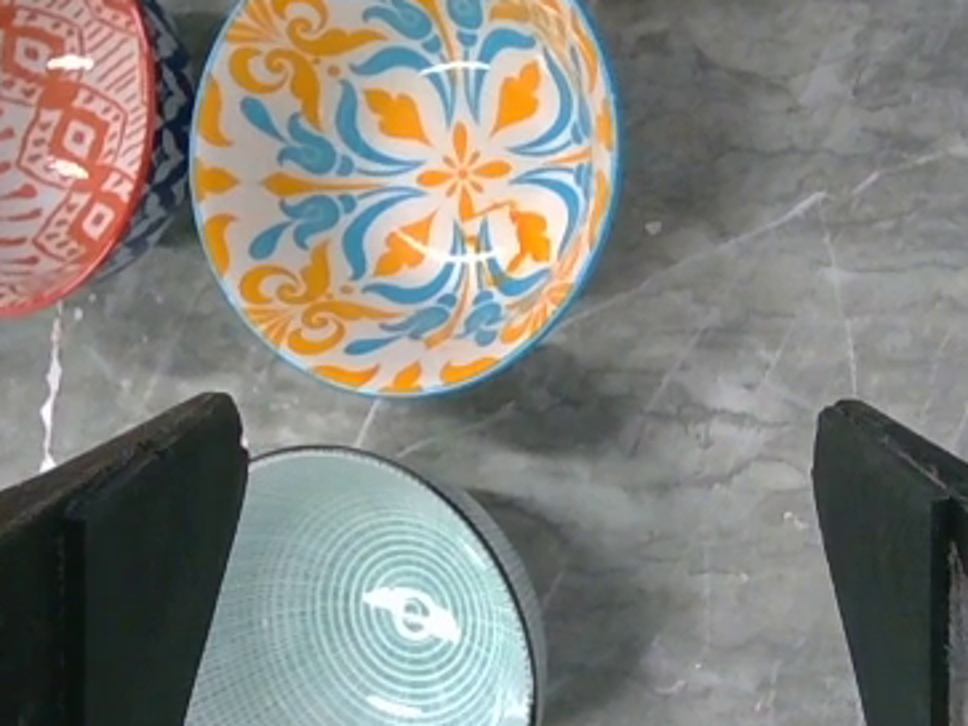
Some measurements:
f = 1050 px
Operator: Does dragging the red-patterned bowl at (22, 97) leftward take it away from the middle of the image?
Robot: yes
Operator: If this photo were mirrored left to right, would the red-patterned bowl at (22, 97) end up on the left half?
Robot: no
